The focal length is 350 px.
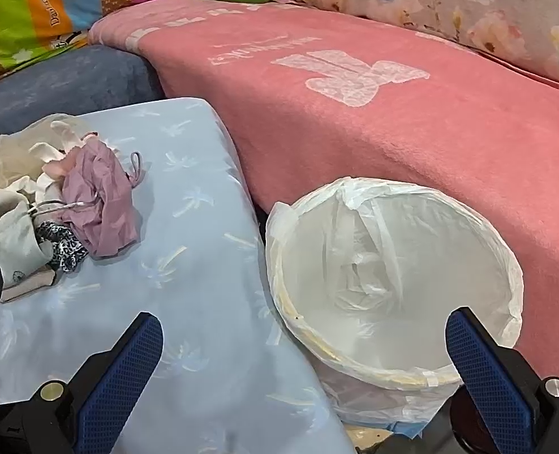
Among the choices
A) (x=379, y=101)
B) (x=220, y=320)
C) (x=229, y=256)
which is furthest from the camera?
(x=379, y=101)

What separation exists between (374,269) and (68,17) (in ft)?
3.75

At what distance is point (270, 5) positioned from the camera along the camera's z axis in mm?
1020

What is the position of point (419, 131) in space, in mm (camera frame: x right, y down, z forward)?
(187, -129, 433)

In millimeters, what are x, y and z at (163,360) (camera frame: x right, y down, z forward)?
(-90, 102, 244)

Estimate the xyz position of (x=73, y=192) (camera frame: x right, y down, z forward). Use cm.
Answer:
(-18.9, -3.1, 28.1)

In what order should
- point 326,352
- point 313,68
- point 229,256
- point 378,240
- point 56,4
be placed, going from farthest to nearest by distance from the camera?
1. point 56,4
2. point 313,68
3. point 378,240
4. point 229,256
5. point 326,352

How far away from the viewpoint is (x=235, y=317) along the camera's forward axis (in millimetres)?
273

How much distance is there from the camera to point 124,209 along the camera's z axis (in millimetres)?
303

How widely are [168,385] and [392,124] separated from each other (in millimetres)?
404

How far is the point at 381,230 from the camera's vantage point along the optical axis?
16.15 inches

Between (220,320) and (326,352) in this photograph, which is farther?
(220,320)

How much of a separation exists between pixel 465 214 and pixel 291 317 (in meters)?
0.24

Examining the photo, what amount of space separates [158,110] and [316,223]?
1.129 feet

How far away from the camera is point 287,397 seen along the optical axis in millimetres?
227

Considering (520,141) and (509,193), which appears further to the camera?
(520,141)

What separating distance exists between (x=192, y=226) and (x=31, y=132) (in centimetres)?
25.7

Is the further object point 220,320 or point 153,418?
point 220,320

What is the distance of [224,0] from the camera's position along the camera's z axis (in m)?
1.10

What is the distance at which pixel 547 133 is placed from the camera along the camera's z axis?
1.511ft

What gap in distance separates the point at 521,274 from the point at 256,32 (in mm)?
754

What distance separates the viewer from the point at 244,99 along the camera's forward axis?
1.817ft

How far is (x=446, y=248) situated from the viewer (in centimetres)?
38.9
